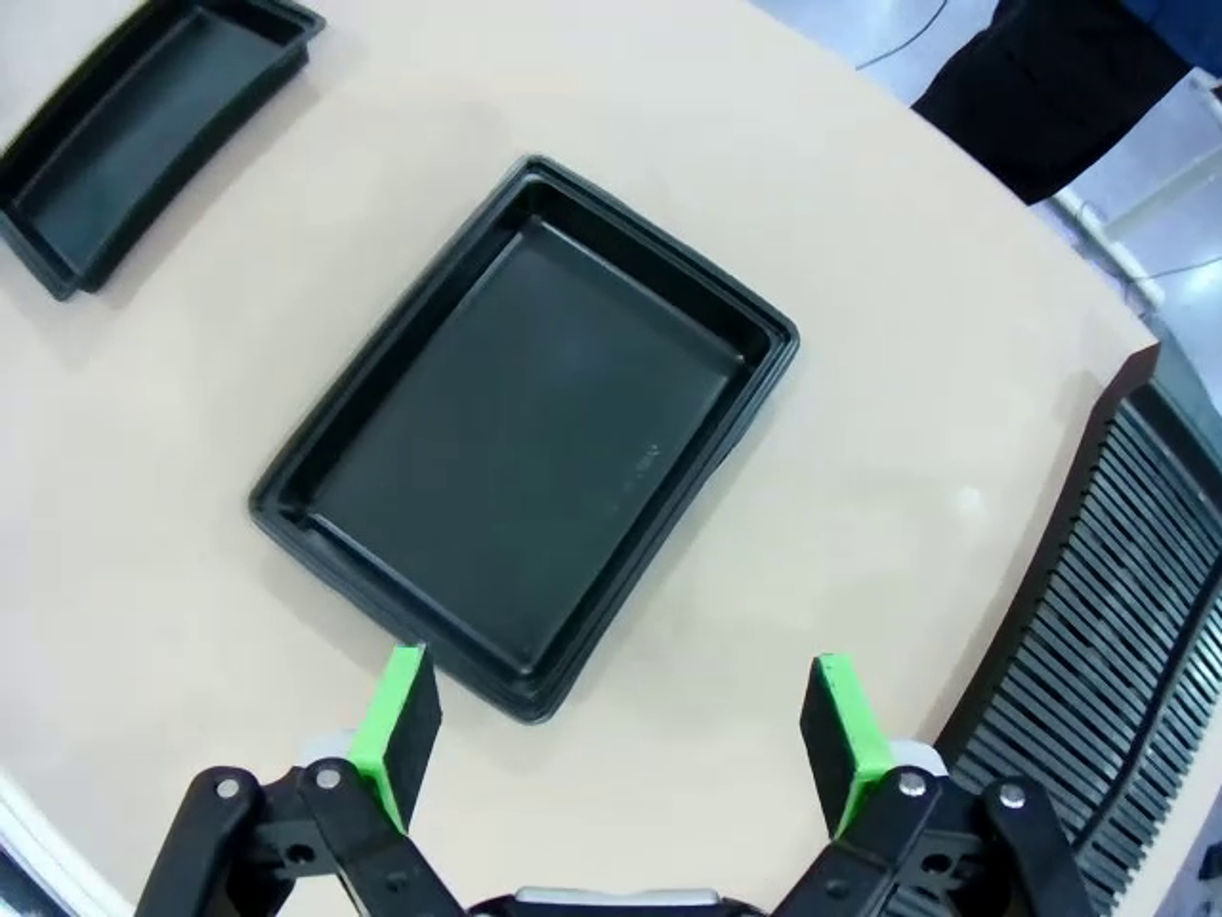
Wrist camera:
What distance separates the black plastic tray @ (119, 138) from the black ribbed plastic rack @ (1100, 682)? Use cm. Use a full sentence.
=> The distance separating the black plastic tray @ (119, 138) and the black ribbed plastic rack @ (1100, 682) is roughly 60 cm.
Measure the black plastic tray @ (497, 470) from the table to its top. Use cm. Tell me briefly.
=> The black plastic tray @ (497, 470) rises 3 cm from the table.
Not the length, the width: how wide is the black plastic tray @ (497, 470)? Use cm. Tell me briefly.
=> The black plastic tray @ (497, 470) is roughly 13 cm across.
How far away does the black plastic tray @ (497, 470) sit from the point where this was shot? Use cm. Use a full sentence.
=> The range from the camera to the black plastic tray @ (497, 470) is 27 cm.
